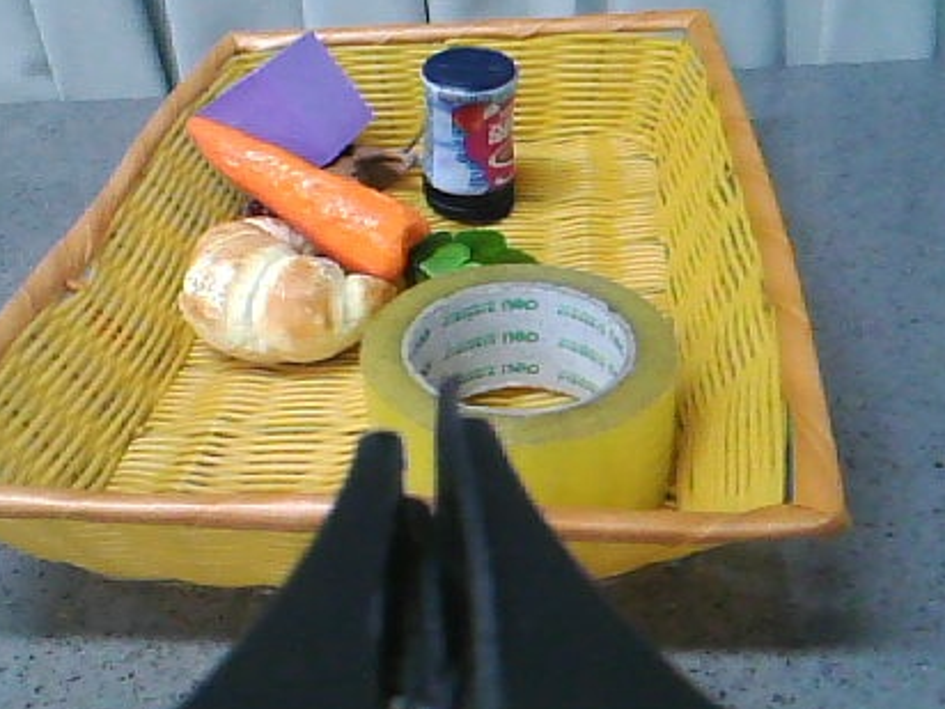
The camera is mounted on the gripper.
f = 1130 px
fingertips to the yellow basket seen at <760, 232> along approach axis	29.1 cm
the yellow basket seen at <760, 232> left/right of gripper	right
